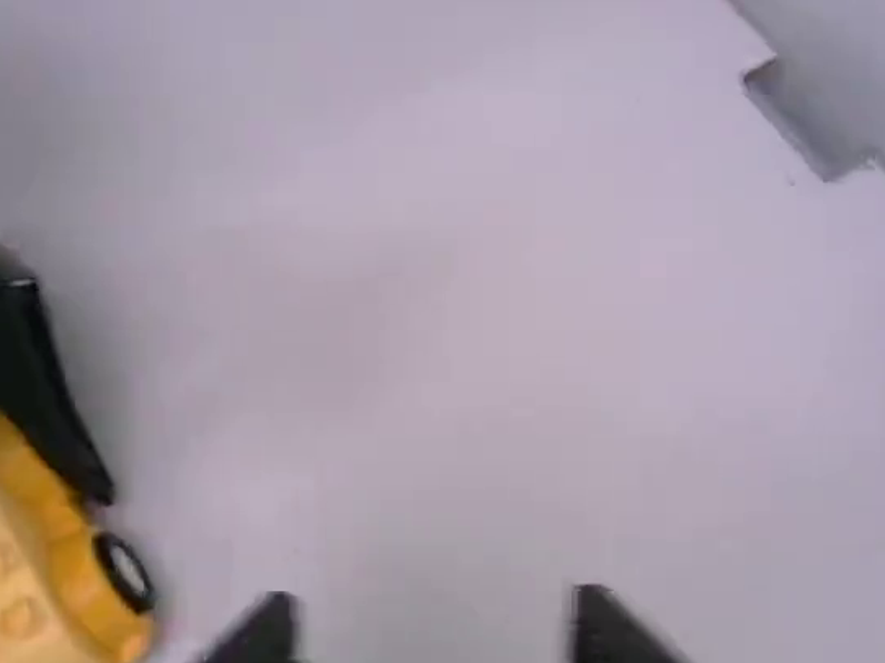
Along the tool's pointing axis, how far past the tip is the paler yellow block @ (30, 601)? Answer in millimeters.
approx. 53 mm
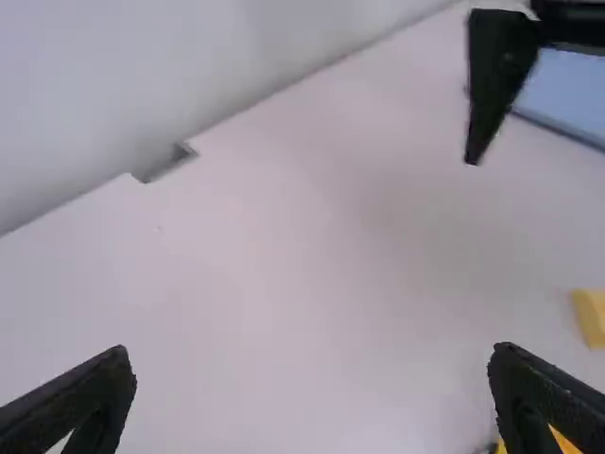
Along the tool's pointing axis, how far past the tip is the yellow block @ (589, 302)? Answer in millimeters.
approx. 151 mm
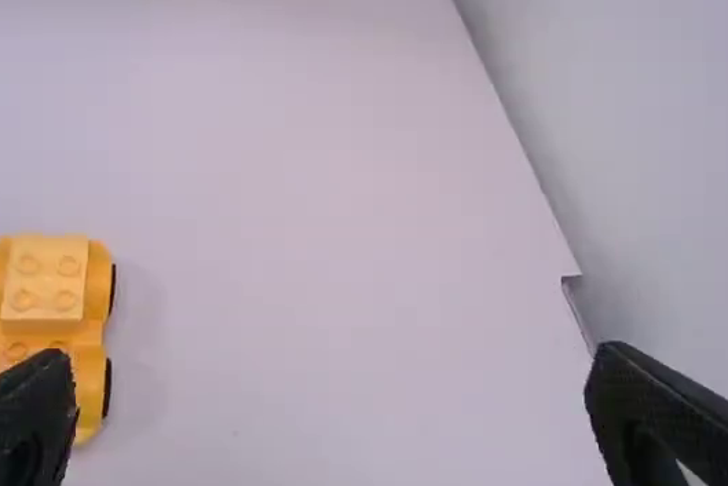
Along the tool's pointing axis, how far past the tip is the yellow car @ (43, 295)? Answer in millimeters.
approx. 116 mm
